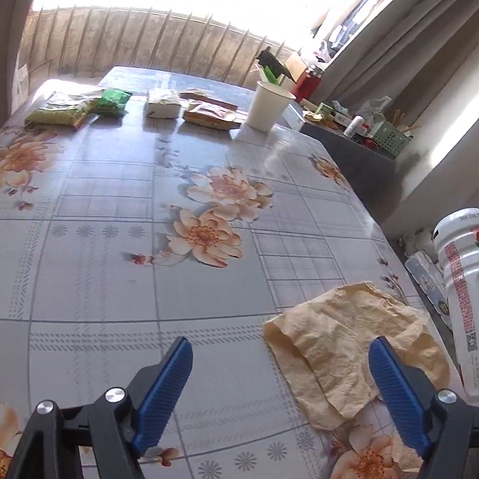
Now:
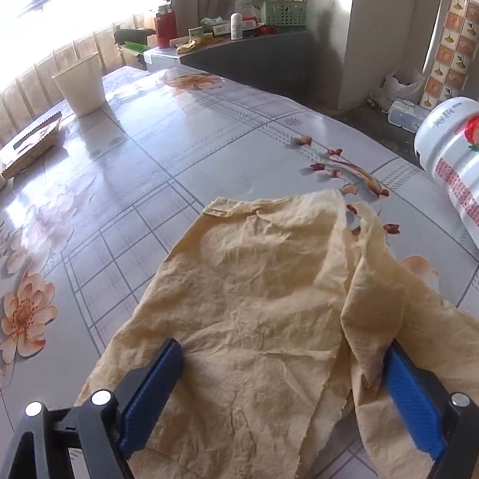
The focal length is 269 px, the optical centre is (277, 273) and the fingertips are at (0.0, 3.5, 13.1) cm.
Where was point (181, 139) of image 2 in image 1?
[328, 214]
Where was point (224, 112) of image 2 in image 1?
[351, 214]
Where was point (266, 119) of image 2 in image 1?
[370, 236]
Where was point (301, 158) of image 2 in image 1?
[381, 270]
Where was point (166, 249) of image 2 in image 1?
[318, 272]
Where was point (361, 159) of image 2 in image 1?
[404, 287]
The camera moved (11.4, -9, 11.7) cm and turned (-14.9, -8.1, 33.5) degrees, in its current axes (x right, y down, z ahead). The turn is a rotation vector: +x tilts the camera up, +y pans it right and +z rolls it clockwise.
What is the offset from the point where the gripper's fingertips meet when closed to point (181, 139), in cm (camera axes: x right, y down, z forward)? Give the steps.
Match in image 1: (328, 214)
Lens distortion: too large to triangulate
Depth ≈ 19.6 cm
Right of the camera ≈ -8.0 cm
Down from the camera ≈ -11.2 cm
Offset = (right, down, depth) − fingertips = (-8.0, -11.2, 19.6) − (0.0, 3.5, 13.1) = (-8.0, -14.7, 6.5) cm
Between the fingers? no
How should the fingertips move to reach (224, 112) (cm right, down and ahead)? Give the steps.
Match in image 1: (351, 214)
Lens distortion: too large to triangulate
Depth ≈ 21.6 cm
Right of the camera ≈ -5.0 cm
Down from the camera ≈ -15.1 cm
Offset = (right, down, depth) − fingertips = (-5.0, -15.1, 21.6) − (0.0, 3.5, 13.1) = (-5.0, -18.6, 8.5) cm
Between the fingers? no
